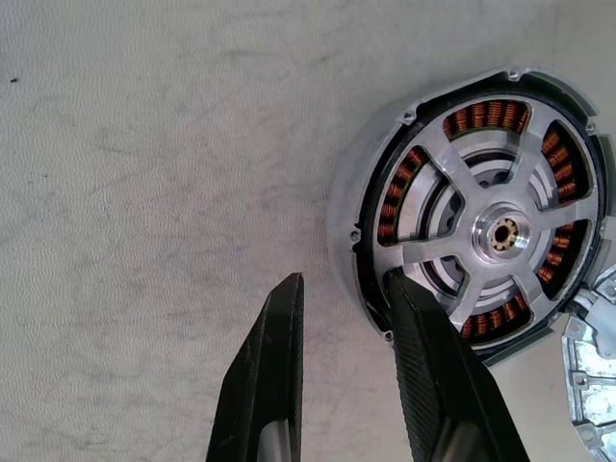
point column 559, row 27-point column 128, row 148 closer to camera ... point column 128, row 148
point column 516, row 15 distance from viewpoint (centimetres) ... 13.4
point column 407, row 382 depth from viewpoint (centimetres) ... 7.9
depth to point column 182, row 345 (centimetres) ... 12.6
